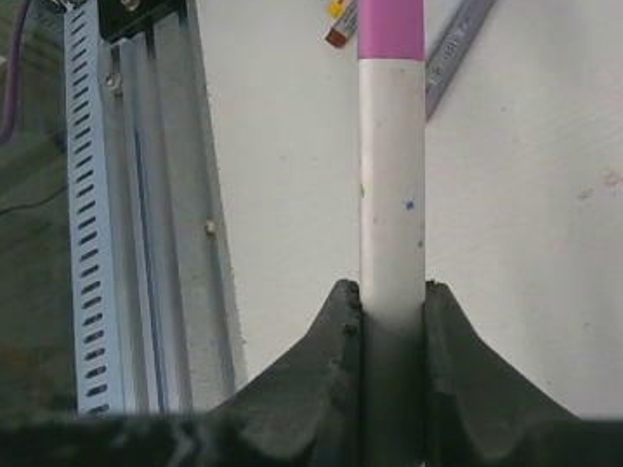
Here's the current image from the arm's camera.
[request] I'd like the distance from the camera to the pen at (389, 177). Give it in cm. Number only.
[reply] 12.2
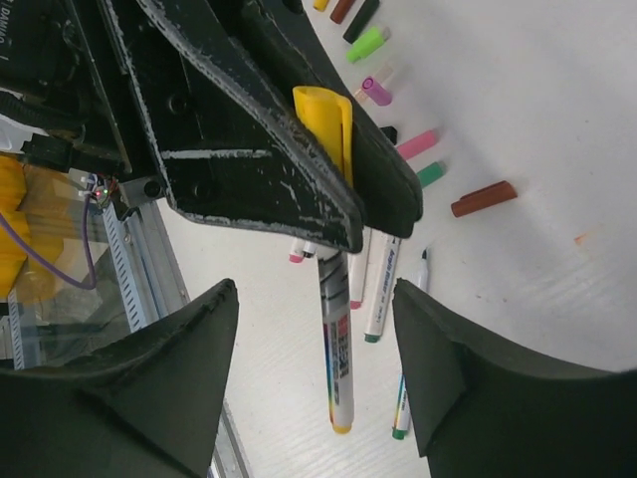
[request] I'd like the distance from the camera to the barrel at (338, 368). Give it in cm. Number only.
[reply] 13.7
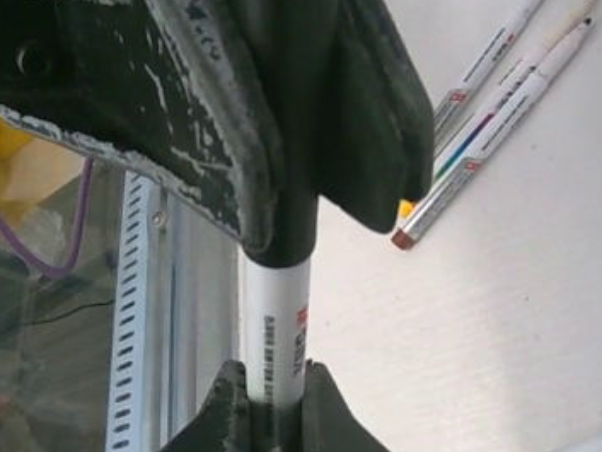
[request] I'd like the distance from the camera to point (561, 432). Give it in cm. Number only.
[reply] 25.0
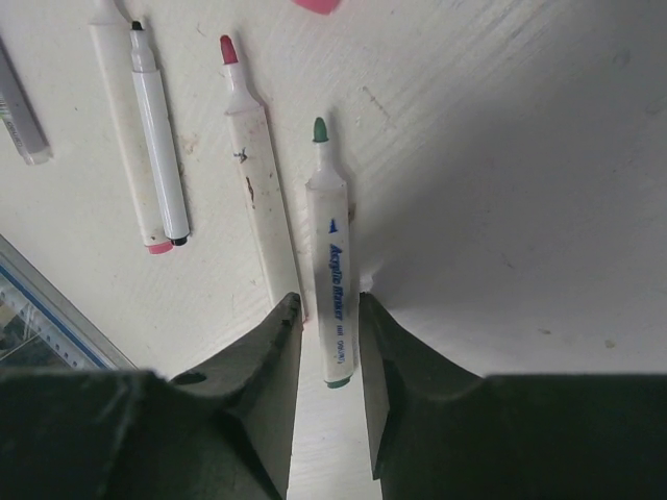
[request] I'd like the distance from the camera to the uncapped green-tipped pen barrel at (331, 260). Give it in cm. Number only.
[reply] 14.0
